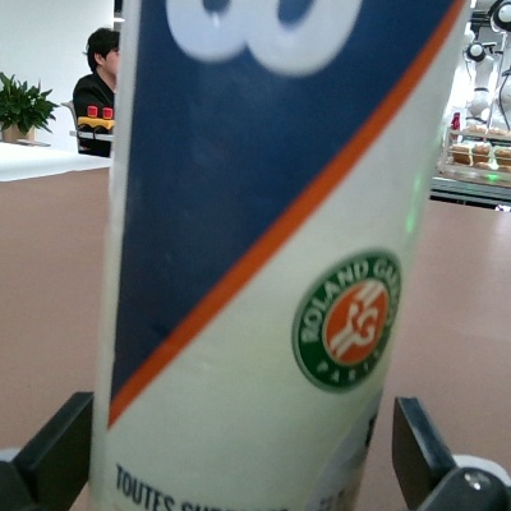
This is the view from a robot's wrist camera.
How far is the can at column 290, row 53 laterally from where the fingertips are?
Right: 1.2 centimeters
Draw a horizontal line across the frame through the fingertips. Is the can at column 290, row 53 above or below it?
Above
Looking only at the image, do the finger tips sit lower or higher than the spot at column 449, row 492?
Higher
